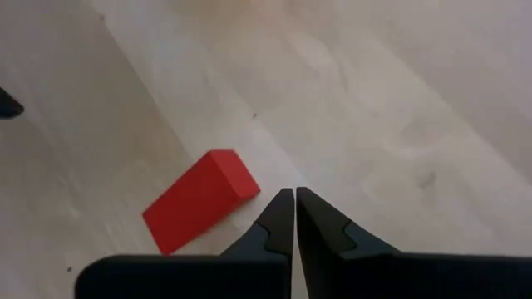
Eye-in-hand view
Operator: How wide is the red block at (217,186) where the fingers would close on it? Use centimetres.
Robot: The width across the red block at (217,186) works out to 3.1 cm.
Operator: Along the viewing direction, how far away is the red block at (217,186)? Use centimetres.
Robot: From where the picture was taken, the red block at (217,186) is about 13.5 cm away.
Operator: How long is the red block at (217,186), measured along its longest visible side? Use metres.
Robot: At its longest, the red block at (217,186) measures roughly 0.063 m.
